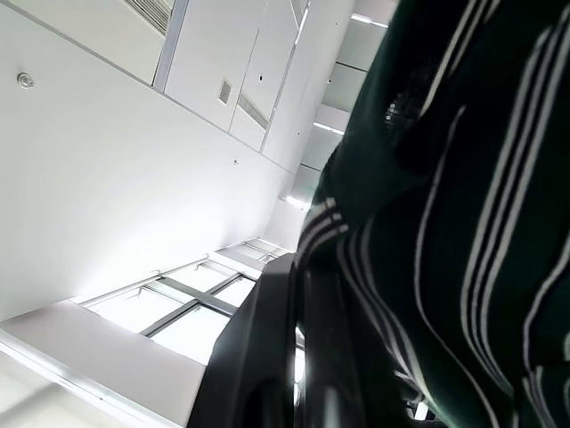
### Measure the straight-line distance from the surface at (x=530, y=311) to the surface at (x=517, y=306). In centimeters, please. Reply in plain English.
The distance is about 0.4cm.

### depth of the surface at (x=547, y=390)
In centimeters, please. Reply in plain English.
Looks like 7.7cm.

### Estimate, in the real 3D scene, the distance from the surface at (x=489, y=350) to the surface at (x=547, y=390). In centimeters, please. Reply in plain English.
Approximately 1.9cm.

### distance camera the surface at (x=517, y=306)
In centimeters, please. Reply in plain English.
7.6cm, roughly.

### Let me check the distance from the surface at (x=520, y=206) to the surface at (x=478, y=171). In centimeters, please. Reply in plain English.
Around 1.4cm.

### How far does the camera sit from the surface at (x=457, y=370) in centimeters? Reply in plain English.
Approximately 8.8cm.

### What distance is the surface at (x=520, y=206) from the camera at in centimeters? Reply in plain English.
Close to 7.3cm.

